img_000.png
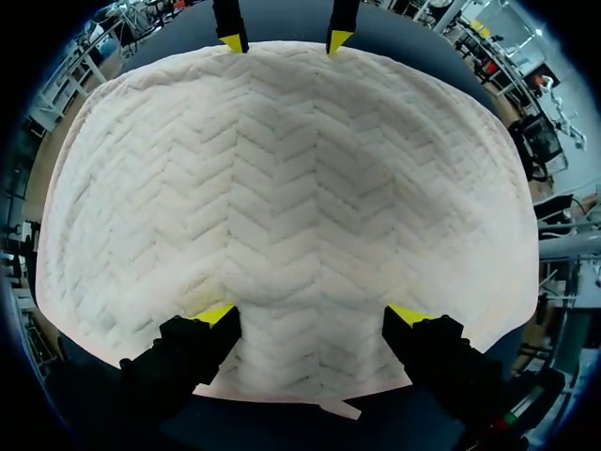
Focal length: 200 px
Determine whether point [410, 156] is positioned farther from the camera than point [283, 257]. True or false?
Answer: true
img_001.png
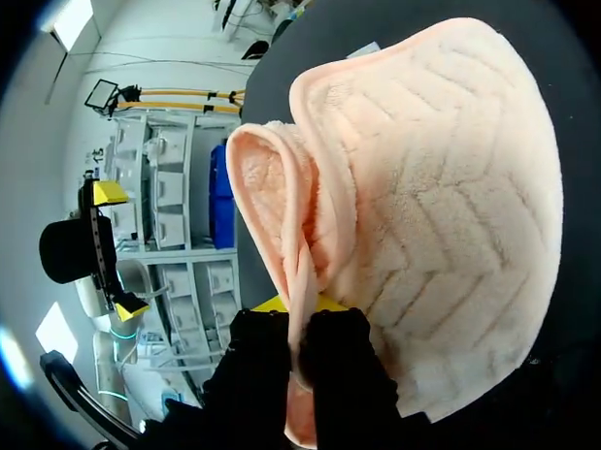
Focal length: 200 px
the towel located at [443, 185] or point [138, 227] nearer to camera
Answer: the towel located at [443, 185]
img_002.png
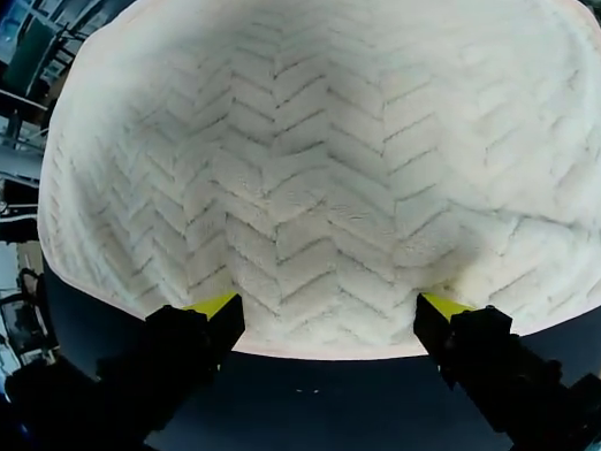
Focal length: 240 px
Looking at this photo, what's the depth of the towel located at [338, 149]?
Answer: 103 mm
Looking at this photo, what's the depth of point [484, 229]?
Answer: 87 mm
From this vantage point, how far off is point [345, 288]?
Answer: 100 mm
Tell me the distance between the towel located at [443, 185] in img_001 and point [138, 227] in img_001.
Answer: 2049 mm
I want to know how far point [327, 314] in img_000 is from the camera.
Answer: 105 mm
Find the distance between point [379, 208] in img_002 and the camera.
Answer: 98 mm
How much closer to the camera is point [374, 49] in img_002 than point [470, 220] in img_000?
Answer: 28 mm
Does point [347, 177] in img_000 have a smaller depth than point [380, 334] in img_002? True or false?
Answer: false
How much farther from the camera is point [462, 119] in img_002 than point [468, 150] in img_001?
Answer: 26 mm
